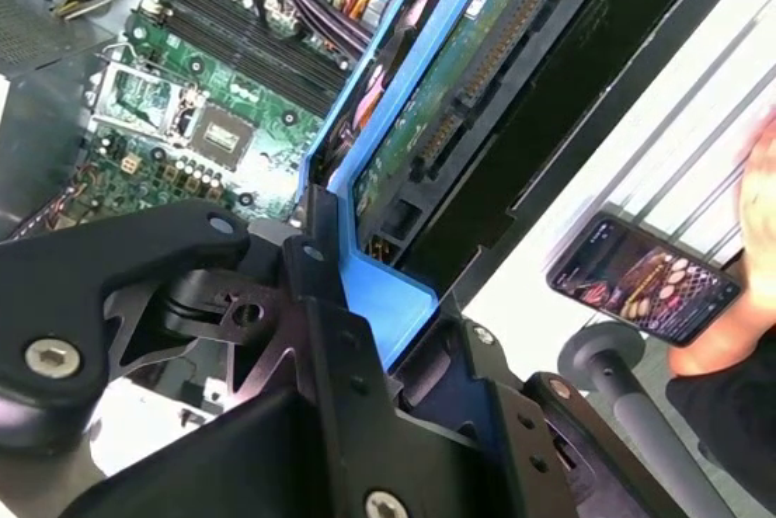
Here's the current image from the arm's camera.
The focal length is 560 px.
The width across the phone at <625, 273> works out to 7.9 cm.
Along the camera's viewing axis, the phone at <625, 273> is 47.6 cm out.
